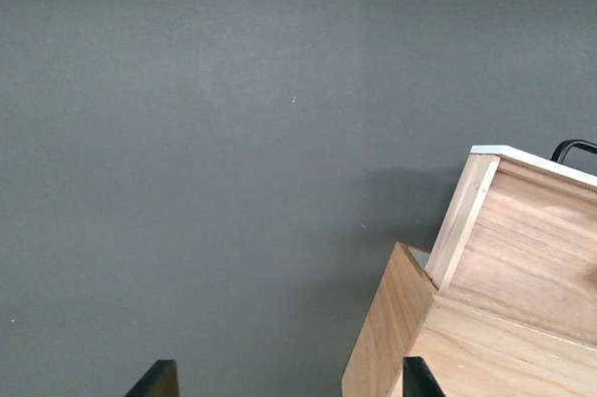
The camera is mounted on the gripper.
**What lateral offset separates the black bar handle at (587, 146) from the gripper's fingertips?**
Just about 29.5 cm right.

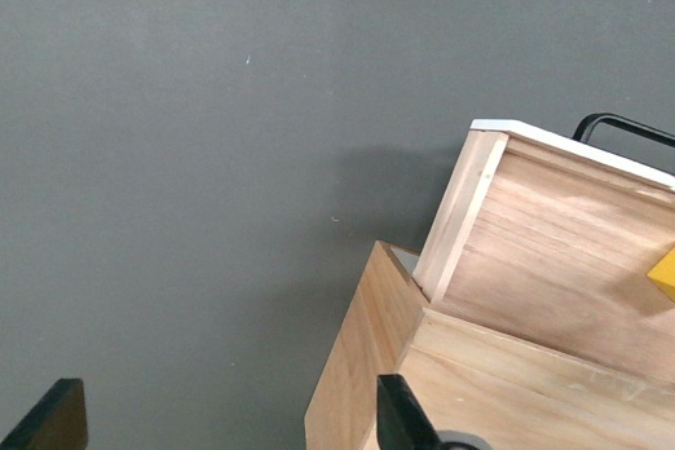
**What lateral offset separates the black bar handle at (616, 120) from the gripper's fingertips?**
Just about 30.1 cm right.

